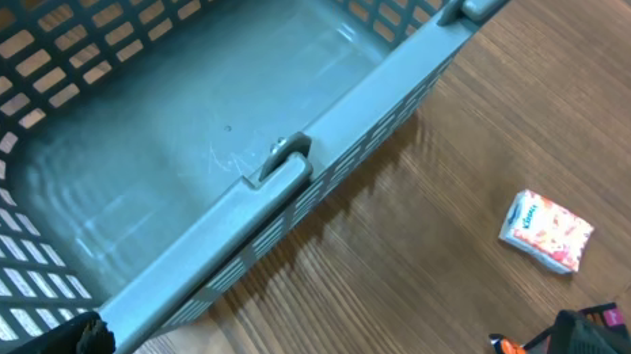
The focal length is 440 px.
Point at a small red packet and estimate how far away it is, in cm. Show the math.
Location: (544, 231)
Endpoints: (534, 256), (561, 208)
Apparent size = √((561 − 534)² + (256 − 208)²) = 55 px
True size ≈ 5.3 cm
Depth = focal length × true size / apparent size = 440 × 5.3 / 55 = 42.4 cm
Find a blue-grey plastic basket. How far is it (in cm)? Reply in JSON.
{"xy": [156, 82], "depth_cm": 43.0}
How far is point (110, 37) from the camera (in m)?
0.39
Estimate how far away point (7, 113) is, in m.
0.36
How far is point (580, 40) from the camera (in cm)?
52.6
